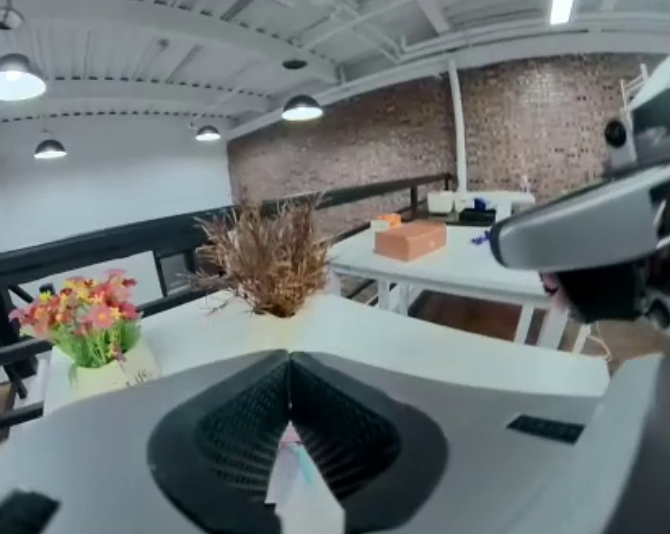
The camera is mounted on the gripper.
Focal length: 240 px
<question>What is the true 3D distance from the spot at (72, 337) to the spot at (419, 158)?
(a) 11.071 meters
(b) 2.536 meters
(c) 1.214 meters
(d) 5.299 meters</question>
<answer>d</answer>
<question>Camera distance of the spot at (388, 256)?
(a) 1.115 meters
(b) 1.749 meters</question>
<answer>a</answer>
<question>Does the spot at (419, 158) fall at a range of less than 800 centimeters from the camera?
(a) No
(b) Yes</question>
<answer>b</answer>
